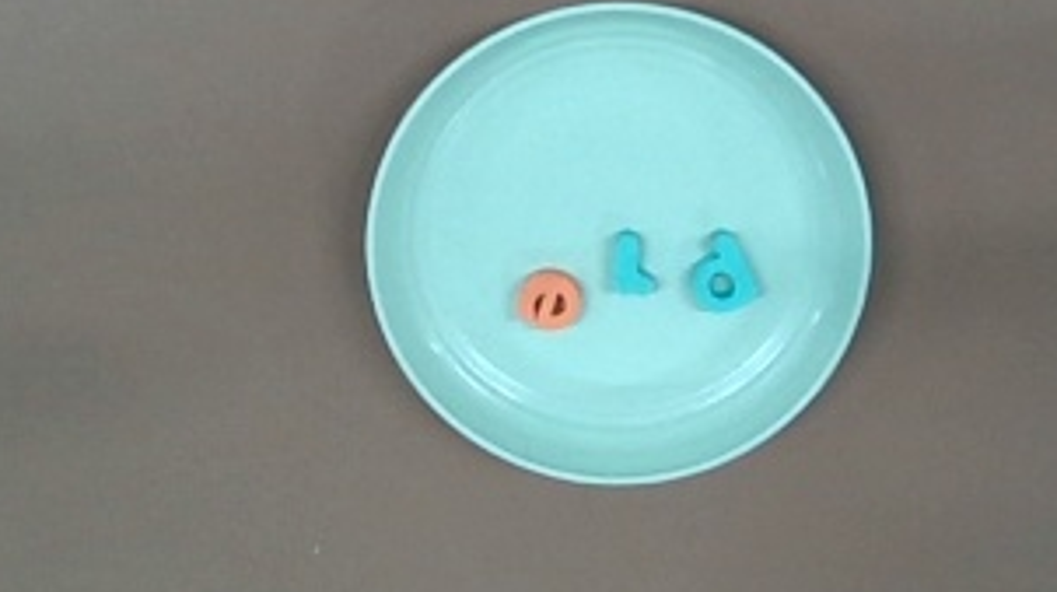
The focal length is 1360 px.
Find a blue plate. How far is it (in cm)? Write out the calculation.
Position in the image: (642, 152)
Edges: (369, 243), (869, 243)
Size in the image = 869 - 369 = 500 px
Real size ≈ 19.8 cm
Depth = focal length × real size / size in the image = 1360 × 19.8 / 500 = 53.9 cm
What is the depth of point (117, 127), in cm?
54.9
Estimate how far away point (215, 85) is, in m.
0.544
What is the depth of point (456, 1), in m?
0.534
